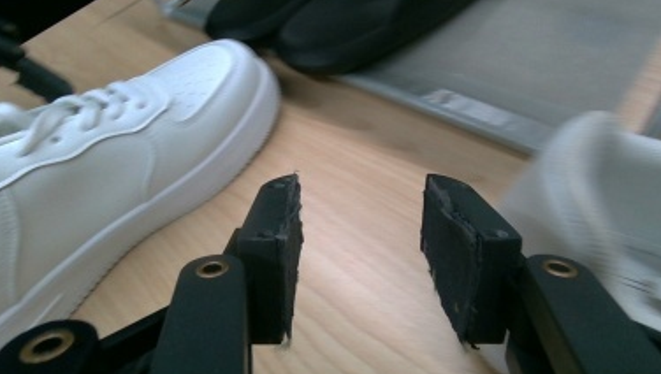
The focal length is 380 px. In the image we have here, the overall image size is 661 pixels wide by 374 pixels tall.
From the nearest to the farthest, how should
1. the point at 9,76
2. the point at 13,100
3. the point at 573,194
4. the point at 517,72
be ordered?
the point at 573,194, the point at 517,72, the point at 13,100, the point at 9,76

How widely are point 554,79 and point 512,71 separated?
28 millimetres

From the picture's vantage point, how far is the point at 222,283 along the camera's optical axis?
0.066 m

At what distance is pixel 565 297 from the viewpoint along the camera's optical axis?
0.062 meters

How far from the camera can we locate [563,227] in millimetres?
102

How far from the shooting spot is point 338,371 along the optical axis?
18.3 centimetres

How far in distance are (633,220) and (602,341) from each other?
12.8cm

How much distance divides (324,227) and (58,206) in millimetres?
141

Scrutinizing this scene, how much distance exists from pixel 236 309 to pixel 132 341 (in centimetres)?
2.0

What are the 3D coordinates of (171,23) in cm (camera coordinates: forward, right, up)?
(42.6, -17.8, 18.4)

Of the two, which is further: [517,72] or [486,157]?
[517,72]

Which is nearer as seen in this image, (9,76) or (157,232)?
(157,232)

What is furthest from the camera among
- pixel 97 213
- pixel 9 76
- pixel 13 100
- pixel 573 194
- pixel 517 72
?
pixel 9 76

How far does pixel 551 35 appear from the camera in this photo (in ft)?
0.921

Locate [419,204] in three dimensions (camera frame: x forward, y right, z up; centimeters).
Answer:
(22.6, 5.3, -1.0)

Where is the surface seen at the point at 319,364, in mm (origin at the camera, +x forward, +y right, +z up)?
(186, -5, -87)

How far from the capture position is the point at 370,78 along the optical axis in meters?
0.289

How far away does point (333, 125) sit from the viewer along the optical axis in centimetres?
28.0

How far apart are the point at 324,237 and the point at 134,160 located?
0.384 ft

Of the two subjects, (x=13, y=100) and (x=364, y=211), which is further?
(x=13, y=100)

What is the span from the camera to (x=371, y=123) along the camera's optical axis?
27.3 cm

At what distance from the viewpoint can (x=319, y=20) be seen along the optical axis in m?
0.301

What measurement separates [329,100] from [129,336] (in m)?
0.252
